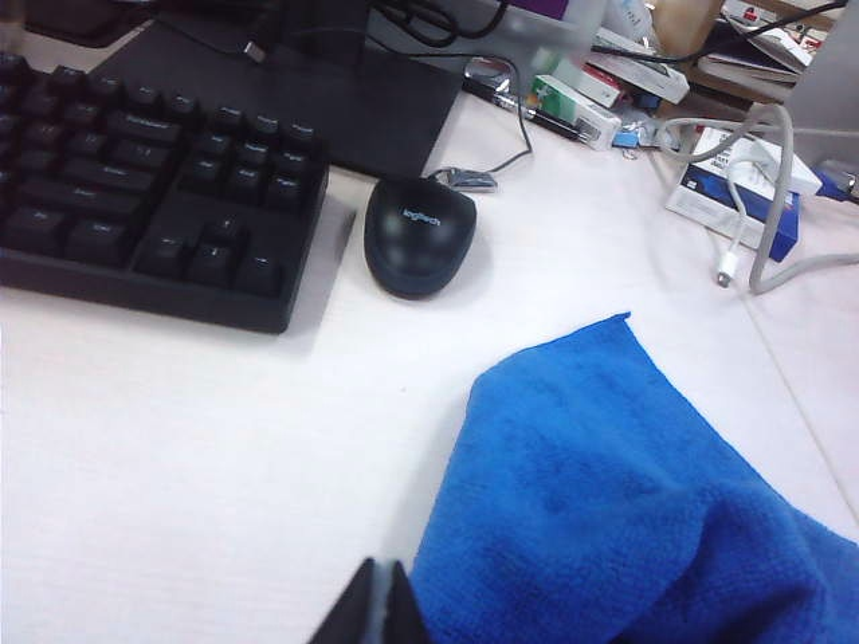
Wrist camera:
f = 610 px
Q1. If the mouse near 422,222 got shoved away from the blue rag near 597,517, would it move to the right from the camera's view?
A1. no

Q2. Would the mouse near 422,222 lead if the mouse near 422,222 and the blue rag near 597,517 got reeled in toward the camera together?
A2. no

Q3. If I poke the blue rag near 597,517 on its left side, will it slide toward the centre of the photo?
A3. no

